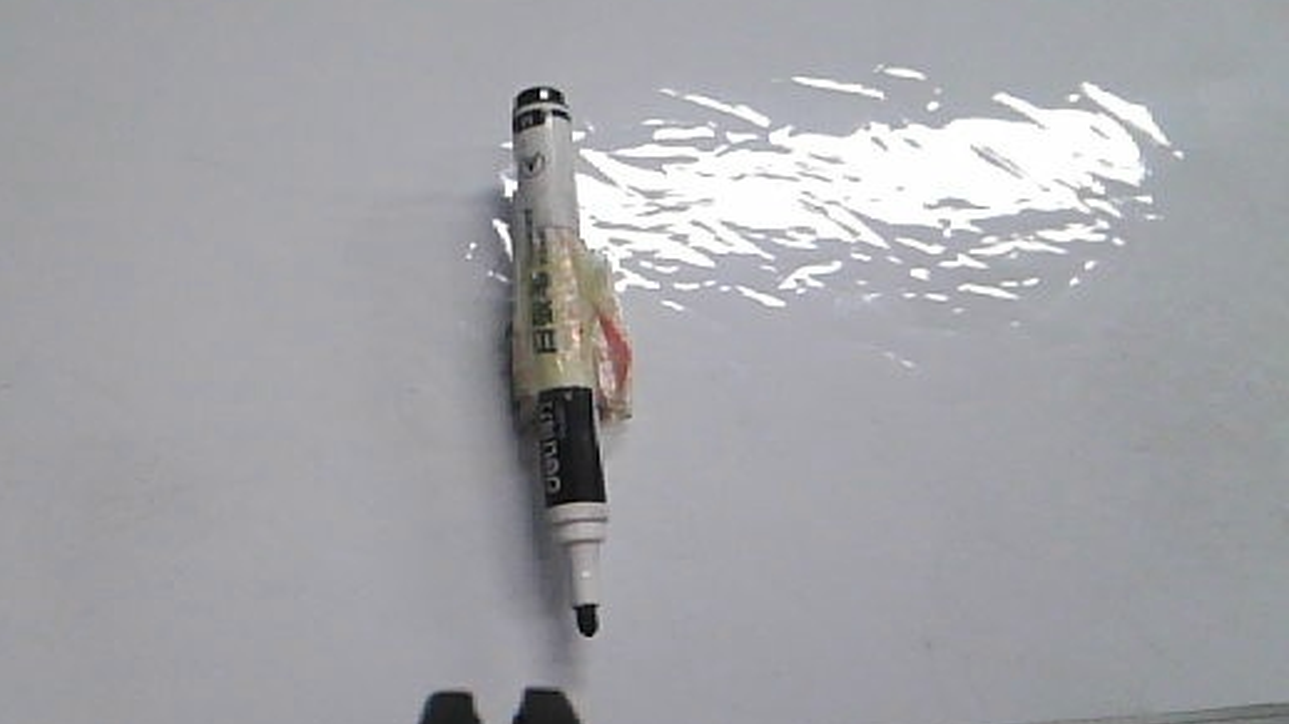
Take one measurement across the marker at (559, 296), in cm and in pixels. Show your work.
True span ~ 11.3 cm
Endpoints: (559, 90), (559, 543)
Span in the image = 543 - 90 = 453 px
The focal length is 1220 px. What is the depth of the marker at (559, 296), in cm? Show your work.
Distance = focal length * true span / span in the image = 1220 * 11.3 / 453 = 30.4 cm
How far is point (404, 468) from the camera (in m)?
0.30
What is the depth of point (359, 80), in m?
0.34
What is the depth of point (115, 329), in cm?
31.3
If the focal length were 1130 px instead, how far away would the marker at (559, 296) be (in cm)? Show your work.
Distance = focal length * true span / span in the image = 1130 * 11.3 / 453 = 28.2 cm
